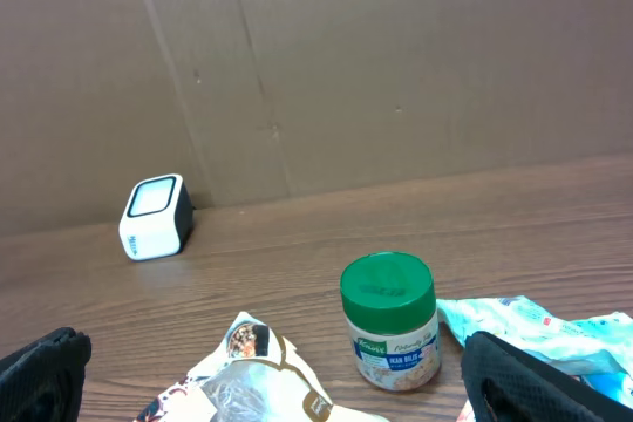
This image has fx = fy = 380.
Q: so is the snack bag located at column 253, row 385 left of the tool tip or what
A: yes
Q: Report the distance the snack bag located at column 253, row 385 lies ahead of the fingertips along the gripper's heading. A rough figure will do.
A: About 5 inches.
